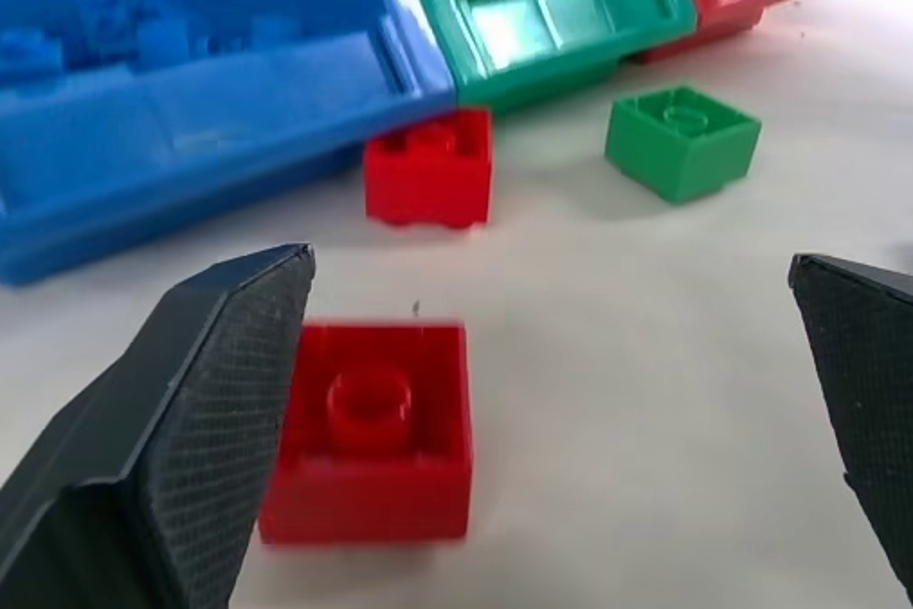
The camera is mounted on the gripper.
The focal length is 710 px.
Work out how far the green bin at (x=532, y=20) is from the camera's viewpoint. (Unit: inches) 8.8
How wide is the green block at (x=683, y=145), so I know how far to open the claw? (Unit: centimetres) 4.6
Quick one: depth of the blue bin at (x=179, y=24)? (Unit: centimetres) 22.5
